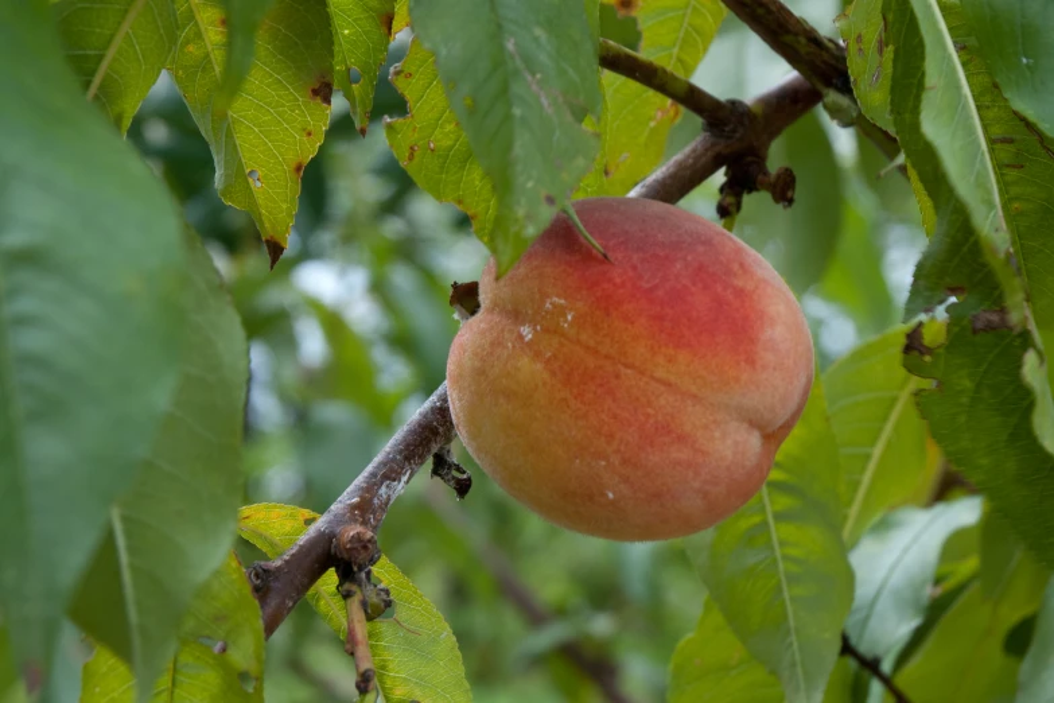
From the viewpoint of this shot, is the peach @ (630, 373) under 15 cm away? Answer yes or no. no
Who's farther from the camera here, the green leaf @ (171, 486) or the yellowing leaf @ (391, 641)? the yellowing leaf
What is the depth value of the surface at (93, 402)? In centimeters, please. Round it. 23 cm
depth check: the surface at (236, 186) vs the surface at (225, 362), which is farther the surface at (236, 186)
Report the depth value at the surface at (704, 249). In centimeters, please. Round it. 34 cm
Quick check: how far is the surface at (236, 186) from the yellowing leaf @ (391, 641)? In centimeters, please. Round it. 10 cm
Determine the distance from the surface at (225, 362) to the peach @ (630, 373). In centimeters, please. Round it. 8 cm
